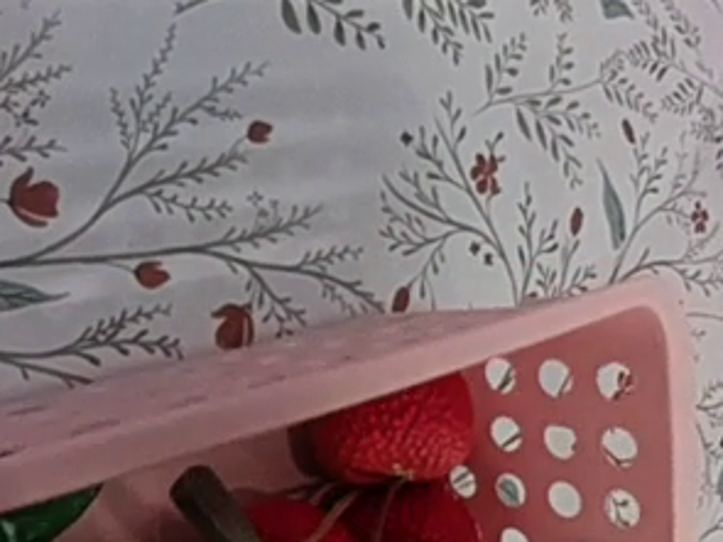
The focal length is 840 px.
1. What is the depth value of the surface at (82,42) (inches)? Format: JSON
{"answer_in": 6.7}
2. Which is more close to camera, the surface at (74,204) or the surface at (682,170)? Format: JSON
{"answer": "surface at (74,204)"}
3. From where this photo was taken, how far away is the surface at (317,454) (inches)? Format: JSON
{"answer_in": 7.6}
